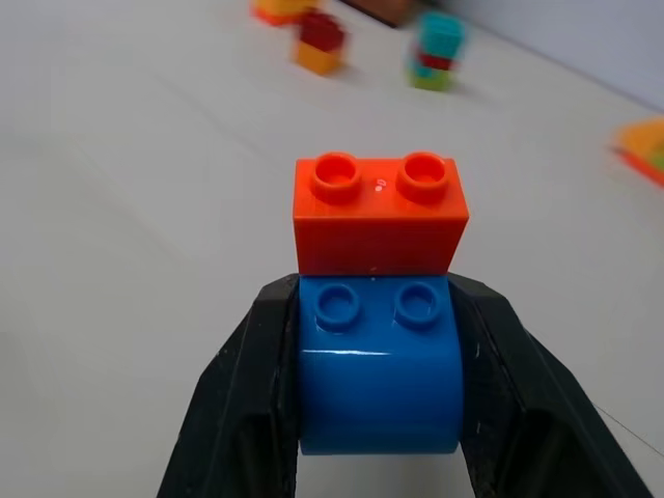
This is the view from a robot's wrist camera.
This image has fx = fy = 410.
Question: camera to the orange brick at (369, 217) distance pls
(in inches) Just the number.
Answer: 2.9

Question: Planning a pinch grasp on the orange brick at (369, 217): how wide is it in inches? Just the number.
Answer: 1.2

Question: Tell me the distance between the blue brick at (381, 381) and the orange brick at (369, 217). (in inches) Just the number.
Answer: 1.1

